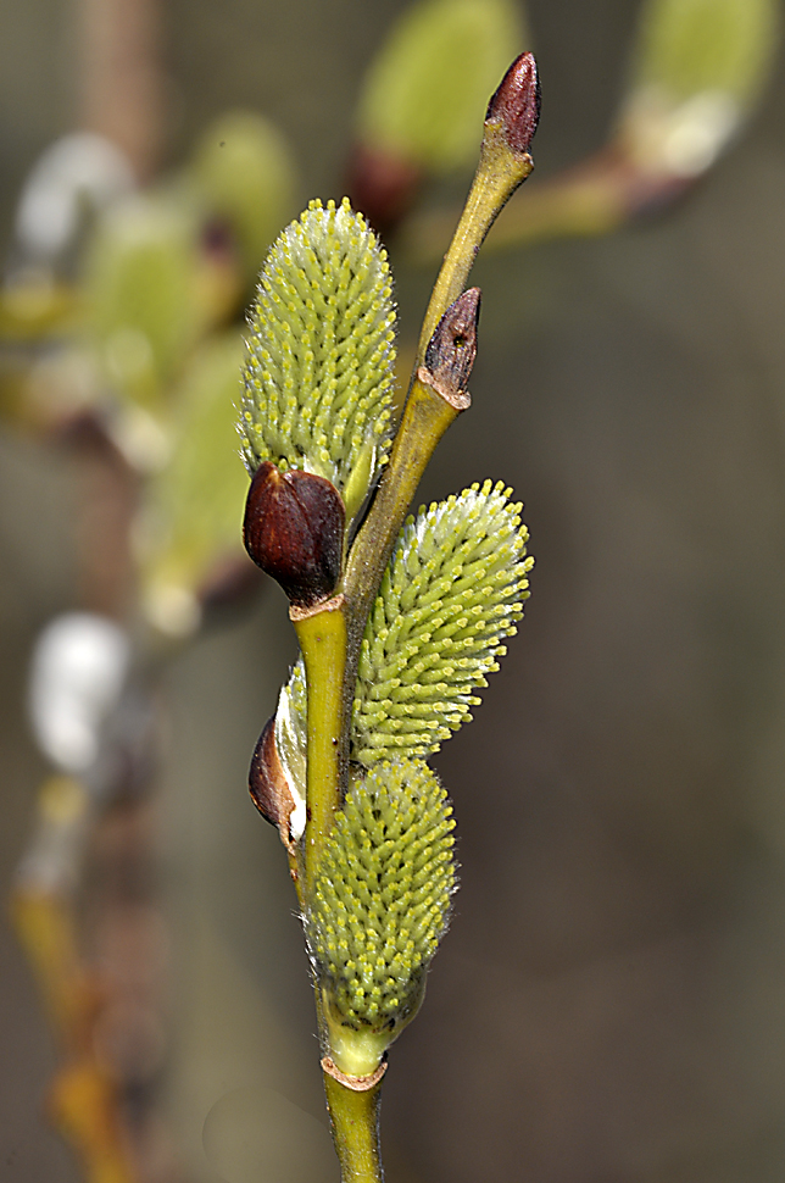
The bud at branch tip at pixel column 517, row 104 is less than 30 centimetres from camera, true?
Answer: Yes.
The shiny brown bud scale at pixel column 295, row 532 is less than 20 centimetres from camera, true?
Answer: Yes.
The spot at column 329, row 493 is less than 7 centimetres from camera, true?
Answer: No.
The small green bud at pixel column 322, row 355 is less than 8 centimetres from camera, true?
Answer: No.
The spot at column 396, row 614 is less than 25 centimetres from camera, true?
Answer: Yes.
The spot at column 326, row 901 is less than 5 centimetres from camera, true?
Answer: No.
